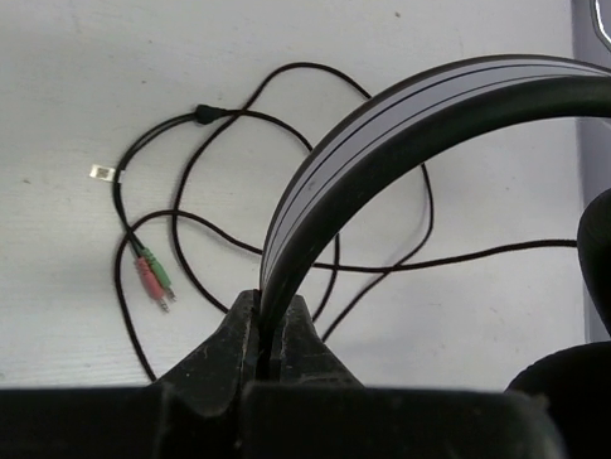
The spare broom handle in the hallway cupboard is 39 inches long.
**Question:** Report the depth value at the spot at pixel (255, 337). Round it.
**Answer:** Roughly 0.11 m.

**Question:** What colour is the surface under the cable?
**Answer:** It is a pale greyish white.

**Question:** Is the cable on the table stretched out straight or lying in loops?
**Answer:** It is lying in loose, overlapping loops.

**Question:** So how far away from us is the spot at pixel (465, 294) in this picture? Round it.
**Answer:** Roughly 0.60 m.

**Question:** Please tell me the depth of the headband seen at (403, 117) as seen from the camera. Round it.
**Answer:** Roughly 0.11 m.

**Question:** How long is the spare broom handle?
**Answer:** 39 inches

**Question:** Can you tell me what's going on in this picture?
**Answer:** A dark cable lies loosely looped on a pale surface, ending in two plugs with a small label tag nearby. A curved black band with grey stripes arches across the right side in front of it, and dark gripper parts show along the bottom edge.

